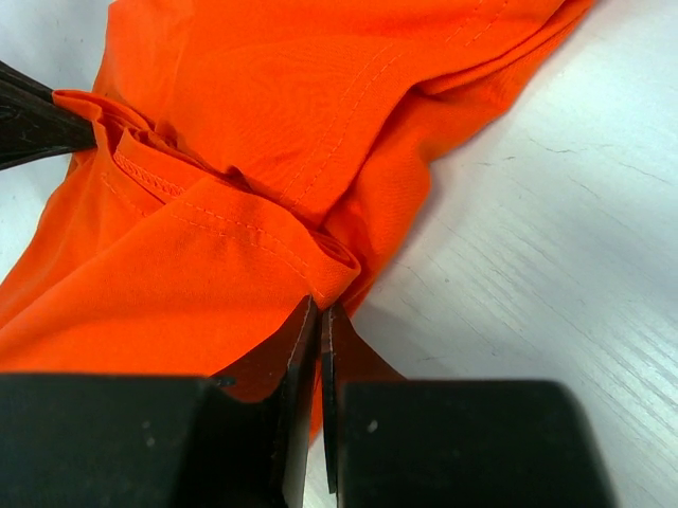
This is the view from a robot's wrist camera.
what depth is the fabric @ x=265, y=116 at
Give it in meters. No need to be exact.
Its depth is about 0.14m.
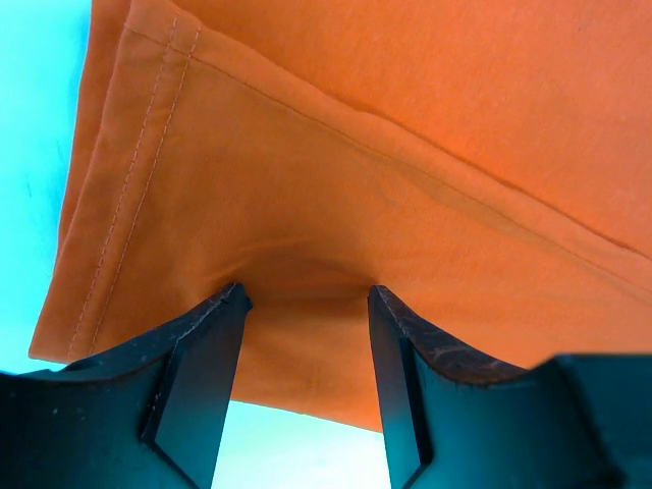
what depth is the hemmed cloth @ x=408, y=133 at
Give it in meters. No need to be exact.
Its depth is about 0.14m.
